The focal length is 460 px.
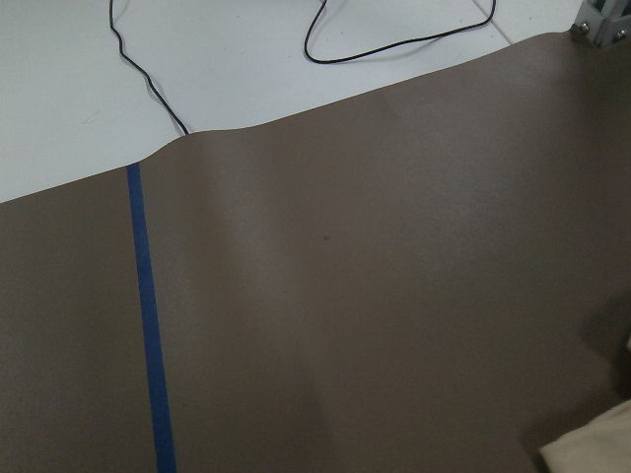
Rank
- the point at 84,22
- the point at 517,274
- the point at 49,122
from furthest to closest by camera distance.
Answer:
the point at 84,22
the point at 49,122
the point at 517,274

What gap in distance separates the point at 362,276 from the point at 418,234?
4.6 centimetres

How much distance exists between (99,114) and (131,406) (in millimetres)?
402

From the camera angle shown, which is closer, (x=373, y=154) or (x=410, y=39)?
(x=373, y=154)

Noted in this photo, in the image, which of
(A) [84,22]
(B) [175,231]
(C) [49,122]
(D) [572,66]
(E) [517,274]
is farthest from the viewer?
(A) [84,22]

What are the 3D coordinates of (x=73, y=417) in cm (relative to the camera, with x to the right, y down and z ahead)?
(-13.7, 10.1, 25.8)

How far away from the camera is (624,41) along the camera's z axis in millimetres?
352

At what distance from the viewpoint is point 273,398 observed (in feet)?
0.82

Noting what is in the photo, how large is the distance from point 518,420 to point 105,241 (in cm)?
27.8

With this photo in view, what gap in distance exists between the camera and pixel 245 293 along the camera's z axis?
28.5 cm

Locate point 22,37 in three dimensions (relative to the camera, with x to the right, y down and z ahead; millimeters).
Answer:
(-411, -282, 638)

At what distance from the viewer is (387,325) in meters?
0.26

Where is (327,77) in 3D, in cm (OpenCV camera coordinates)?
(1.4, -18.7, 53.0)

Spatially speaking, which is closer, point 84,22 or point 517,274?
point 517,274

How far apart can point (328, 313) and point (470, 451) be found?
10.3cm

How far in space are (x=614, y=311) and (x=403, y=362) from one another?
0.12 meters

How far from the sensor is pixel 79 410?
26.0 cm

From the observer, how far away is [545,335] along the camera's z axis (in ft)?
0.82

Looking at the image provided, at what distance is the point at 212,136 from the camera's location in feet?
1.15

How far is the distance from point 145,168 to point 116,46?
0.35 metres

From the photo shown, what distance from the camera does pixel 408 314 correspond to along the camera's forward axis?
26.7cm

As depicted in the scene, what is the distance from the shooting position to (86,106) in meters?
0.55

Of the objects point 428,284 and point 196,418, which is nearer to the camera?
point 196,418
